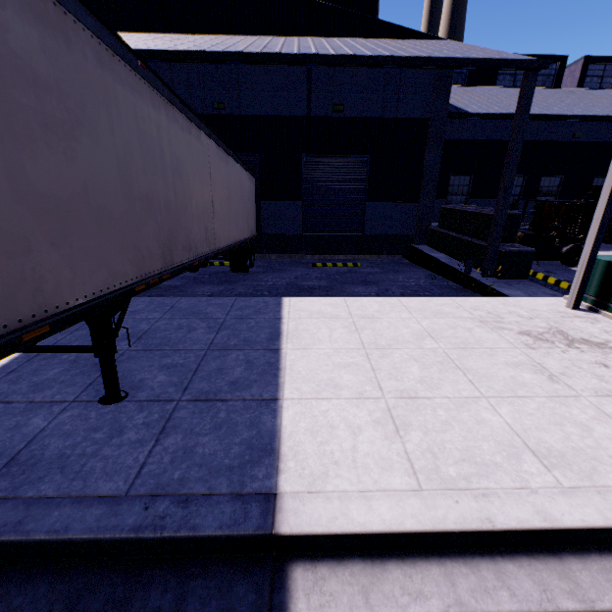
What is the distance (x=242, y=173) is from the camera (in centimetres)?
1116

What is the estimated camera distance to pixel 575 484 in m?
2.75

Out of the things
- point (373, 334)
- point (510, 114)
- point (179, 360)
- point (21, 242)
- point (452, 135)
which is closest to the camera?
point (21, 242)

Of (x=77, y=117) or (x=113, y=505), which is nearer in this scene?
(x=113, y=505)

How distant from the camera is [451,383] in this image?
13.6 ft

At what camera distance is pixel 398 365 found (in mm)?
4567

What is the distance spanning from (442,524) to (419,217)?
1444 cm

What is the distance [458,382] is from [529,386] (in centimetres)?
90

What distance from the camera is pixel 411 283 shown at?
11.0 metres

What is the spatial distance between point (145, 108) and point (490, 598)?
6004mm

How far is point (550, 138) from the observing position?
19.3 meters

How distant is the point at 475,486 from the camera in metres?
2.73

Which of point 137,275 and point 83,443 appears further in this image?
point 137,275

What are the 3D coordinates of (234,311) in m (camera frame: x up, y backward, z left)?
(-0.11, -6.46, 1.46)

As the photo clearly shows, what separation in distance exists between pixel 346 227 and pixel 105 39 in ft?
42.1

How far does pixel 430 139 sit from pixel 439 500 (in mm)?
14863

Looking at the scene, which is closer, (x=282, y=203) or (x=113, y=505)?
(x=113, y=505)

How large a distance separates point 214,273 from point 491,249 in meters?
9.82

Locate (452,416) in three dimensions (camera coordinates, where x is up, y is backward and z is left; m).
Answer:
(-1.25, -3.56, -1.67)

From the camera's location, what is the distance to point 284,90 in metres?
13.1

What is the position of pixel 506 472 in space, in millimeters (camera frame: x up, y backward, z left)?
(-1520, -2866, -1837)

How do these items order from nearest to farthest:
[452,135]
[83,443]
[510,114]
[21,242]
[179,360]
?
[21,242], [83,443], [179,360], [510,114], [452,135]

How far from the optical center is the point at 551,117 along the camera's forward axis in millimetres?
13490
